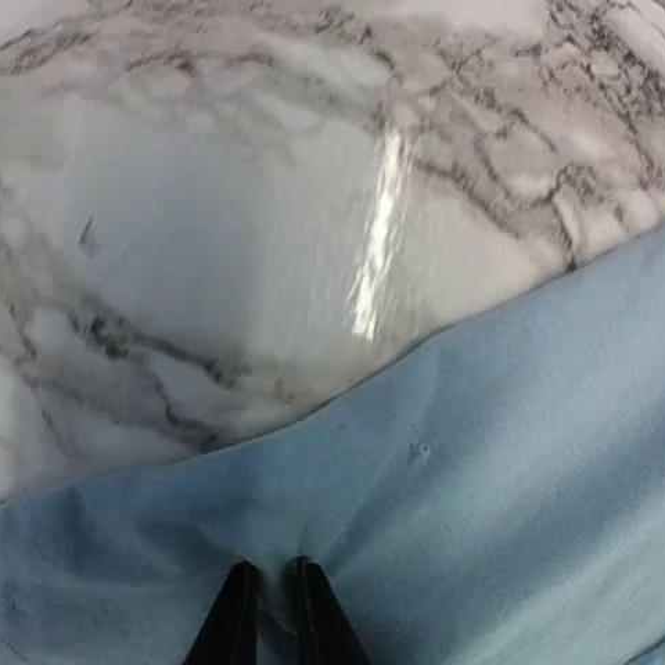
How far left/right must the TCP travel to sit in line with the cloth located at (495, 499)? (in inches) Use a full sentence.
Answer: To be in line with the cloth located at (495, 499), the fingertips should slide 1.8 in to the right.
